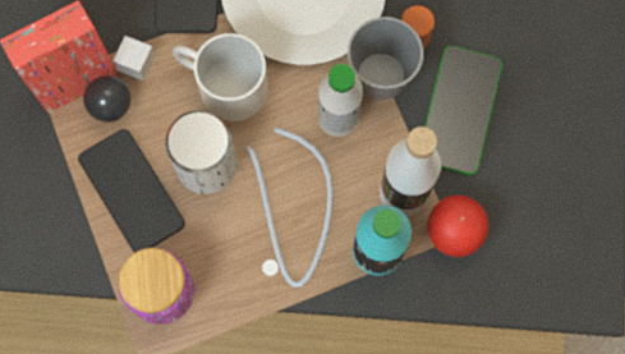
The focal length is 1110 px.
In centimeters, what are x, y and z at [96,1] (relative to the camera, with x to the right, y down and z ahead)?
(-27.2, -22.1, 141.4)

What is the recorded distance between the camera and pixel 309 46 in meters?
1.389

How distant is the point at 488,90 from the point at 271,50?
0.907 feet

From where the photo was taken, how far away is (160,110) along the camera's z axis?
137.9cm

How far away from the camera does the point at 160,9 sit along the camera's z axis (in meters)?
1.403

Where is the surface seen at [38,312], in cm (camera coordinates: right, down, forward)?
(-48.9, 24.2, 202.7)

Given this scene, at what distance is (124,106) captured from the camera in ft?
4.394

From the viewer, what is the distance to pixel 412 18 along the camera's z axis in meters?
1.355

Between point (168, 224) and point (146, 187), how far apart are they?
0.174ft

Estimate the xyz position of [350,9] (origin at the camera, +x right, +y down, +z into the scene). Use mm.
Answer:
(49, -213, 1406)

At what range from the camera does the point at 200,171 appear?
49.19 inches

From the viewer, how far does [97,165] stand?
4.440ft

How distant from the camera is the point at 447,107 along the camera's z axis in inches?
54.03

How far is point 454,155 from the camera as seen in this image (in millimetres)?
1357
